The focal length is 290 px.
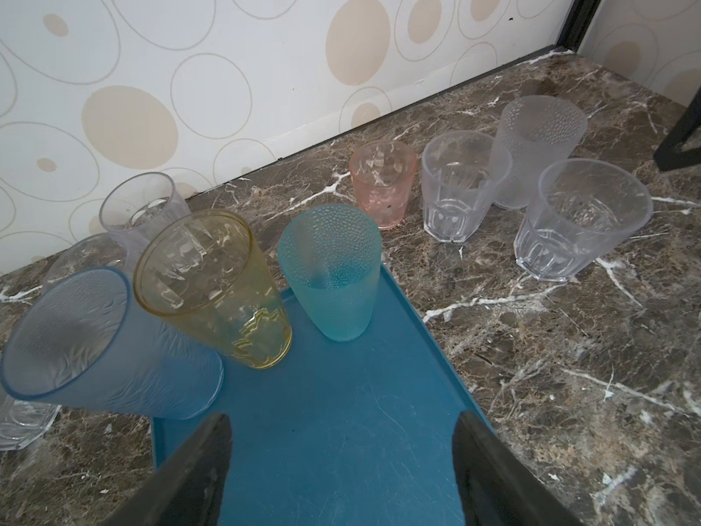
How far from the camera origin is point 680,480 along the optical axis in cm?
22.8

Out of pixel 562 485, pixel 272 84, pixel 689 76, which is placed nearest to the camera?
pixel 562 485

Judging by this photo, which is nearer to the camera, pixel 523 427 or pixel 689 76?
pixel 523 427

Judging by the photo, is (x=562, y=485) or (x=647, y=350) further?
(x=647, y=350)

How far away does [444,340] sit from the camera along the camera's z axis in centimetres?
29.7

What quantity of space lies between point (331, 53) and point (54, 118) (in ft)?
1.176

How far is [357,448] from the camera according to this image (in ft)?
0.823

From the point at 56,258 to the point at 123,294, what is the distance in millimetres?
333

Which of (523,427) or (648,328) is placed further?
(648,328)

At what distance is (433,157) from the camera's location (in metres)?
0.323

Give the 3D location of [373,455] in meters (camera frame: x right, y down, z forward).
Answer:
(0.019, 0.151, 0.247)

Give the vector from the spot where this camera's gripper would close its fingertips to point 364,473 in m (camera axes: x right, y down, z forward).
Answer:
(0.015, 0.110, 0.148)

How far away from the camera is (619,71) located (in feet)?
1.796

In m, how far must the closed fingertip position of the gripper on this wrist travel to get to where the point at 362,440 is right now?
0.184

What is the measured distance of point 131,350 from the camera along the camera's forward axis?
0.180m

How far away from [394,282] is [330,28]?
0.342 metres

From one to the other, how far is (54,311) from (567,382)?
40.9 centimetres

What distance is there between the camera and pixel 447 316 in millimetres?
310

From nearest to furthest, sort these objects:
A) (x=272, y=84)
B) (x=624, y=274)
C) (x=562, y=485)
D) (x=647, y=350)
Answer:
(x=562, y=485) < (x=647, y=350) < (x=624, y=274) < (x=272, y=84)

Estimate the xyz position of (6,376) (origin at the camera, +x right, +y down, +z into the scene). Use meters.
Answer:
(-0.204, 0.063, 0.167)

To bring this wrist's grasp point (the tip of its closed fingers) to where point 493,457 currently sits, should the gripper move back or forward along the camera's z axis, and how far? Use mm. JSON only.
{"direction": "back", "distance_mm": 20}

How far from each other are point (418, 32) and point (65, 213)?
585 mm

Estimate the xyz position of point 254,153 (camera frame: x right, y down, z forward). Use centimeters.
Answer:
(-15.7, -16.7, 47.6)

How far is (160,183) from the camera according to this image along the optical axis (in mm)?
343

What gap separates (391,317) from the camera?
31.0cm

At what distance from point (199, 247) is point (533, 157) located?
0.319m

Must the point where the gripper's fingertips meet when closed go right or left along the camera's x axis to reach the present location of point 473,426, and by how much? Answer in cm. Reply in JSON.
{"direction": "right", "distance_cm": 3.9}
